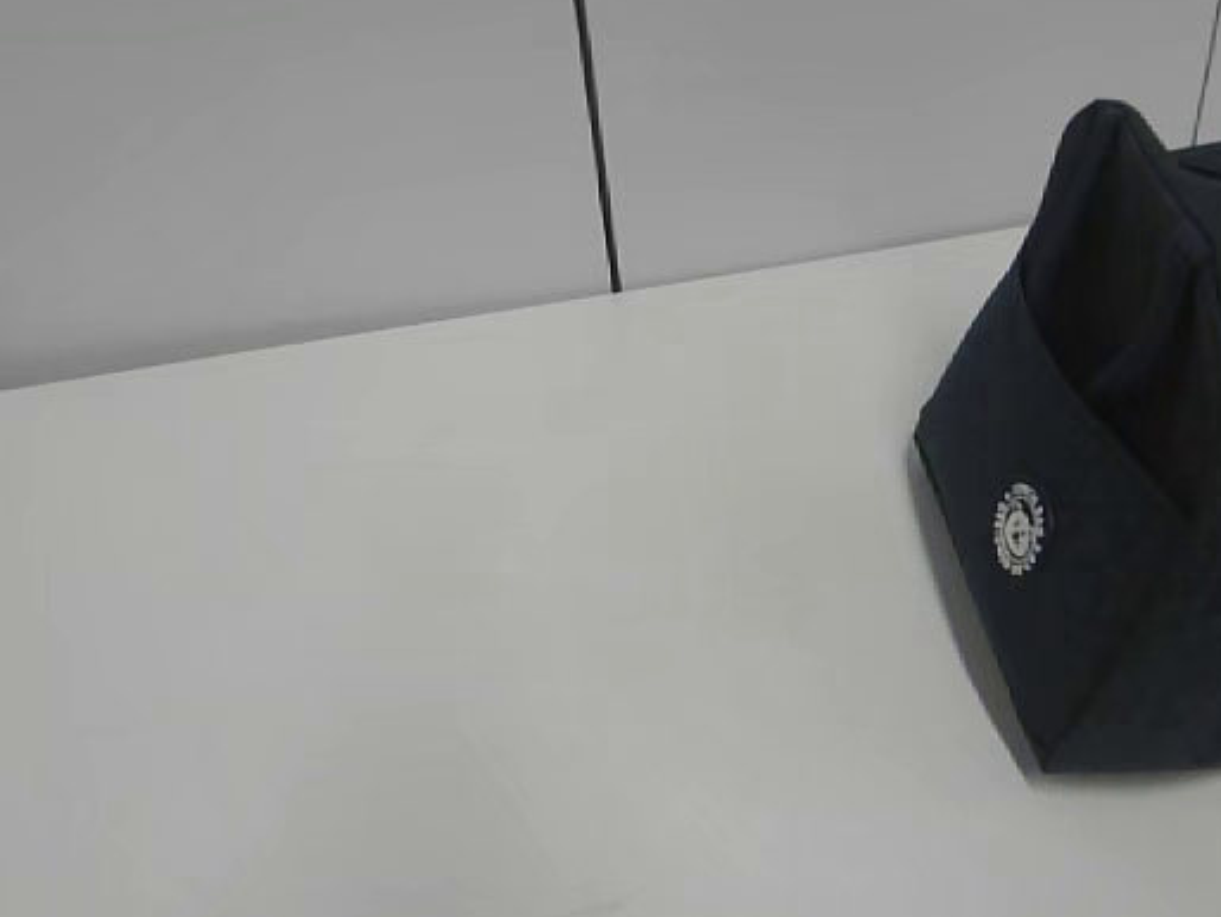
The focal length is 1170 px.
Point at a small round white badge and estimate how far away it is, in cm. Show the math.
Pixel: (1022, 511)
Endpoints: (1020, 483), (1020, 576)
Apparent size = 576 - 483 = 93 px
Real size ~ 3.5 cm
Distance = focal length * real size / apparent size = 1170 * 3.5 / 93 = 44.0 cm
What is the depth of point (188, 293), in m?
0.649
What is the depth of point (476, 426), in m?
0.600
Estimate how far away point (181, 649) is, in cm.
49.3
